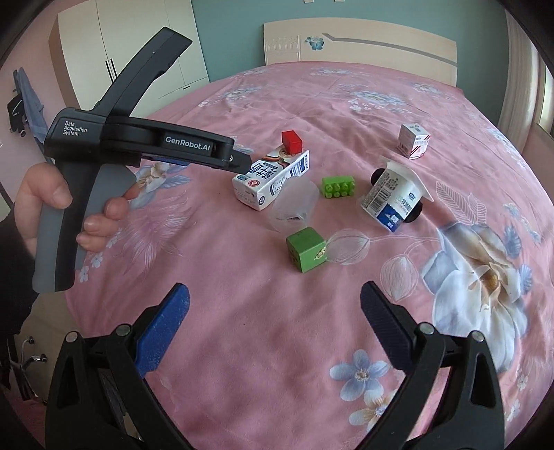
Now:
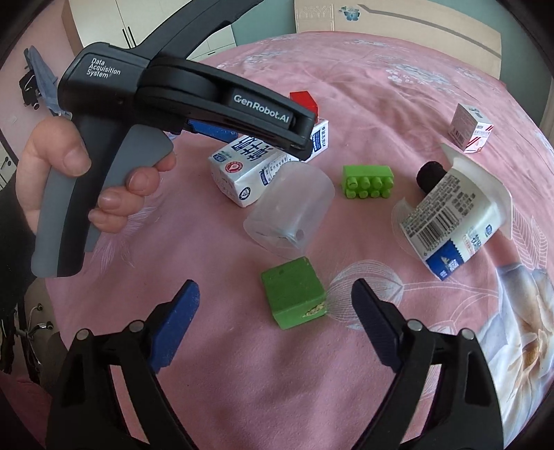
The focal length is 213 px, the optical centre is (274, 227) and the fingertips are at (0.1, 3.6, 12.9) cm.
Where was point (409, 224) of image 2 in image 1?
[364, 202]
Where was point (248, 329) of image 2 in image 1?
[281, 277]
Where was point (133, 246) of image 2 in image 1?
[178, 243]
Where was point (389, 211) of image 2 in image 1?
[354, 202]
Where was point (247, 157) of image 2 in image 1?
[261, 177]
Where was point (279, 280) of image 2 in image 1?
[298, 239]
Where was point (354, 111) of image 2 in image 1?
[325, 140]
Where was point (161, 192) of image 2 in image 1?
[189, 207]
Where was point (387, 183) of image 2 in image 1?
[351, 186]
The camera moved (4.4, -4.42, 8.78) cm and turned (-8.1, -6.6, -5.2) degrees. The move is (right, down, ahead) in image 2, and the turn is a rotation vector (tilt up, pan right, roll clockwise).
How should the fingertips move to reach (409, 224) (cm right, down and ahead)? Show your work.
In image 1: (364, 202)
Lens distortion: noticeable, but triangulation still works here
Corrected for the turn = (364, 202) rotated by (8.1, 6.6, 5.2) degrees = (401, 179)
Shift in y = 179 - 224 = -45 px
Pixels from centre = 179 - 227 = -48 px
Depth = (focal length * move down - pixels from centre * move ahead) / shift = (213 * (-4.42) - (-48) * 8.78) / (-45) = (-941.46 - (-421.44)) / (-45) = -520.02 / (-45) = 11.6 cm
Right of the camera ≈ 8.6 cm
Down from the camera ≈ -0.2 cm
Offset = (right, down, depth) - fingertips = (8.6, -0.2, 11.6) - (0.1, 3.6, 12.9) = (8.5, -3.8, -1.3) cm
Between the fingers? no
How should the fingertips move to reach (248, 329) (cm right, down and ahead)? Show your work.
In image 1: (281, 277)
Lens distortion: too large to triangulate
Depth by eye ≈ 12.4 cm
Right of the camera ≈ -1.7 cm
Down from the camera ≈ 6.5 cm
Offset = (right, down, depth) - fingertips = (-1.7, 6.5, 12.4) - (0.1, 3.6, 12.9) = (-1.8, 2.9, -0.5) cm
Between the fingers? no
